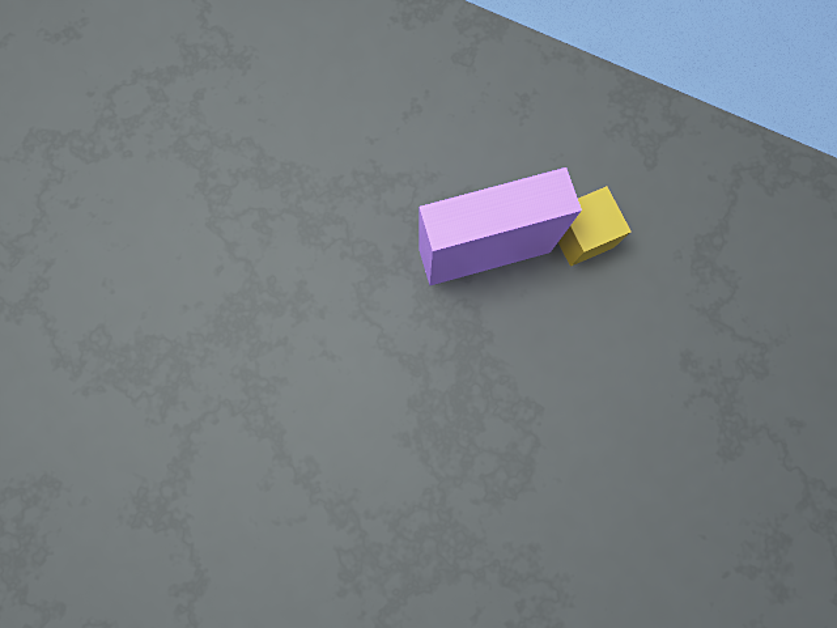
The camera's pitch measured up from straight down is 11 degrees.
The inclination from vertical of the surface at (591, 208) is 90 degrees.
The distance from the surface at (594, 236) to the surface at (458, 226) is 4.3in.
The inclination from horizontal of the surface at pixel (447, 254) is 90 degrees.
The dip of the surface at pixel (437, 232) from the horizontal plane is 0 degrees.
